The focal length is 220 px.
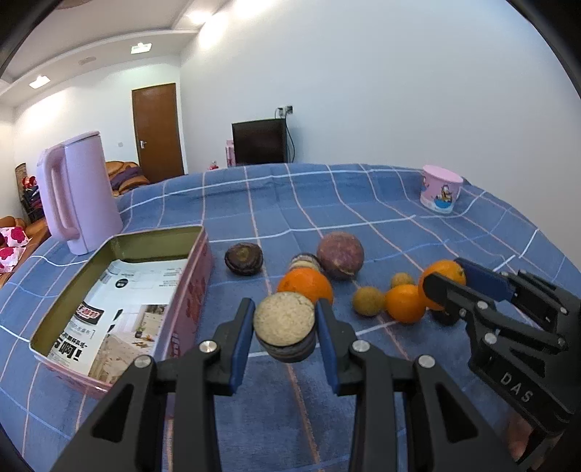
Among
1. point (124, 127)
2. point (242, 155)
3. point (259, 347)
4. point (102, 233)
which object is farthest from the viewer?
point (124, 127)

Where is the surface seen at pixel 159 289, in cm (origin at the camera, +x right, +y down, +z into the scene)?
(-13.9, 4.6, 21.7)

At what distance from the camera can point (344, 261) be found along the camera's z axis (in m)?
0.206

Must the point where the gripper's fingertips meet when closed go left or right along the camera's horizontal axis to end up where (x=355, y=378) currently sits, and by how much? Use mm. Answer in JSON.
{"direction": "right", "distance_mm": 25}

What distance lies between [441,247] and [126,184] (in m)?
3.432

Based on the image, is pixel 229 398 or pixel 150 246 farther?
pixel 150 246

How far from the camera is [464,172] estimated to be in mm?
799

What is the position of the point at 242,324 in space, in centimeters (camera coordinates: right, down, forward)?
(-1.9, 3.4, 9.5)

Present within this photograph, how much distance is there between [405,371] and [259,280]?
0.598 ft

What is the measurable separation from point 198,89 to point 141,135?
1.414m

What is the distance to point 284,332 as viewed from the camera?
0.105 metres

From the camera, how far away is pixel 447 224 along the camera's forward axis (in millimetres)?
343

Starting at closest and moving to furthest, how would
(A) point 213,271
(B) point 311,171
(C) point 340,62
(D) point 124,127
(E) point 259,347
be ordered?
(E) point 259,347 < (A) point 213,271 < (B) point 311,171 < (C) point 340,62 < (D) point 124,127

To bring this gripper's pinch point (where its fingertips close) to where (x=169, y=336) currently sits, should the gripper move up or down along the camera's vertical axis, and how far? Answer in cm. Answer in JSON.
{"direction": "down", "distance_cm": 2.3}

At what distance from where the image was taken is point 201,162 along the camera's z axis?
10.752 ft

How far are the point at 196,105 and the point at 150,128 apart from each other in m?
1.143

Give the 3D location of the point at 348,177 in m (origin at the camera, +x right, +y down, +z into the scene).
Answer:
(0.139, -0.154, 0.451)

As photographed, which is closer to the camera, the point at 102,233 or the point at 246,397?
the point at 246,397

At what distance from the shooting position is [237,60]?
1712mm

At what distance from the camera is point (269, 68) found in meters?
1.480

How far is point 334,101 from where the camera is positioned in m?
1.224

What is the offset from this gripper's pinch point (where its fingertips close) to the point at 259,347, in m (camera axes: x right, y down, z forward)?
(-0.019, 0.042, 0.029)

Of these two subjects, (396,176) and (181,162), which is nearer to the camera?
(396,176)

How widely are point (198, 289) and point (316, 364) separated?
4.92 inches

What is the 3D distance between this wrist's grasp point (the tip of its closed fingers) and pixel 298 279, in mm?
42

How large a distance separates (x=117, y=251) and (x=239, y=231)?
0.608 ft

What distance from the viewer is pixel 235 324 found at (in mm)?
94
